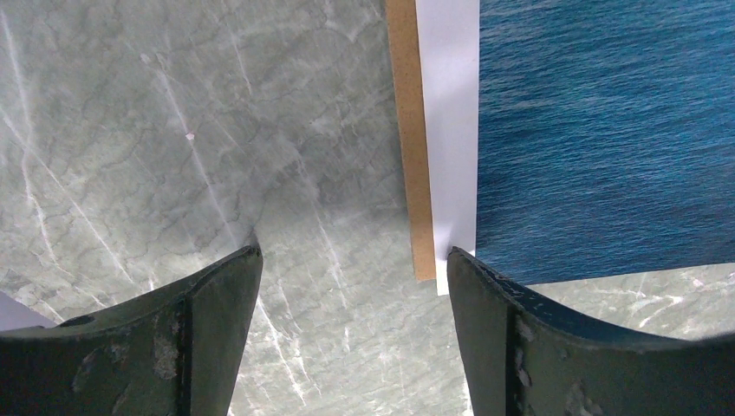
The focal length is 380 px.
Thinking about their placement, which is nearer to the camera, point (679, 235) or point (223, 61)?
point (223, 61)

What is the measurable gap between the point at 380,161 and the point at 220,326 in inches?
2.85

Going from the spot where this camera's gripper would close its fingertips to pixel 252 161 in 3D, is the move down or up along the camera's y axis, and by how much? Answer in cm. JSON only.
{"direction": "up", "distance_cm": 3.4}

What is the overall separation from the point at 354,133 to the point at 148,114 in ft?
0.213

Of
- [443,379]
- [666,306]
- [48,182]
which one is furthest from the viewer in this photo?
[443,379]

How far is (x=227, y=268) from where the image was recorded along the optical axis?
116mm

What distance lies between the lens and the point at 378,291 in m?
0.167

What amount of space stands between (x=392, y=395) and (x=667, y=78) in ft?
0.658

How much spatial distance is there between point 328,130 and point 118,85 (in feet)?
0.211

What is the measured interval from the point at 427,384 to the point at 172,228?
161 mm

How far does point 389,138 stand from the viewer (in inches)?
4.85

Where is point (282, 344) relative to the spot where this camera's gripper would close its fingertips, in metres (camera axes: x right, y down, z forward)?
(-0.036, 0.051, 0.040)

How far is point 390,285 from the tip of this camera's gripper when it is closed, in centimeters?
2.8

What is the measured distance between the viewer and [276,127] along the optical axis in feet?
0.395

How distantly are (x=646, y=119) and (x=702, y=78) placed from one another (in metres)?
0.017

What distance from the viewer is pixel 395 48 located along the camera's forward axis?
107mm

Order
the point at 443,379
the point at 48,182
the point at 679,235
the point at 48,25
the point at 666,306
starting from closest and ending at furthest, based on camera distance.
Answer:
the point at 48,25
the point at 48,182
the point at 679,235
the point at 666,306
the point at 443,379

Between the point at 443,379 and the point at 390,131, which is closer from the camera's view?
the point at 390,131

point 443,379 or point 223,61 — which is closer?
point 223,61

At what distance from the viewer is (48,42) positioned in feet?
0.341

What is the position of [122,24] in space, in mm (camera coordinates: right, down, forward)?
(-67, -51, 102)

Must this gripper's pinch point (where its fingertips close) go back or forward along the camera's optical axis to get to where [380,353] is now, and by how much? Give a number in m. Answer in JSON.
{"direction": "forward", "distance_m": 0.046}

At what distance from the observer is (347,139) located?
124 mm

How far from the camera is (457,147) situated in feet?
0.412

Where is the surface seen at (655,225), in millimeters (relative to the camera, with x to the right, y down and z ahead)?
(115, 6, 148)

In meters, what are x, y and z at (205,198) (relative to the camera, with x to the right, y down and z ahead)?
(-0.059, -0.004, 0.136)

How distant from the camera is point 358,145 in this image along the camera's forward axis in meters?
0.125
